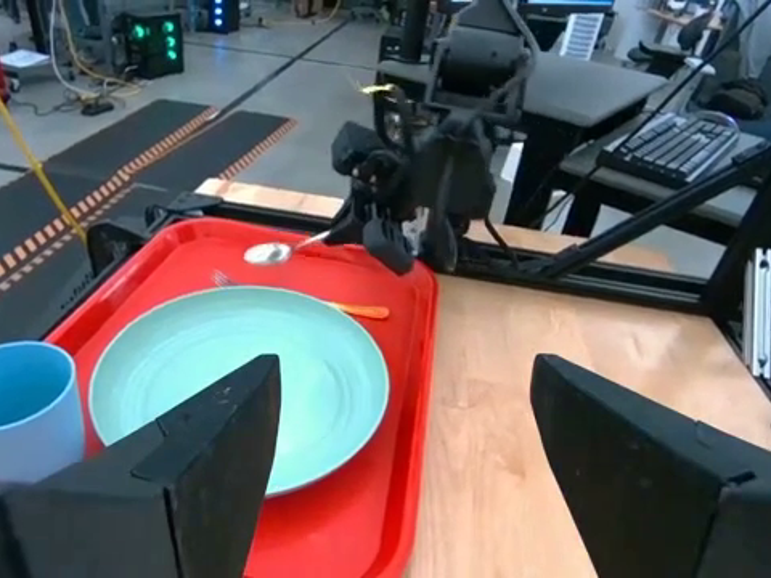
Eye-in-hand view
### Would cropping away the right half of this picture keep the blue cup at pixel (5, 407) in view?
yes

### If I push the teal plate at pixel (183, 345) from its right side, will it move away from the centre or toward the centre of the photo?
away from the centre

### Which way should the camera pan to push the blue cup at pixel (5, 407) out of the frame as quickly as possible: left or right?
right

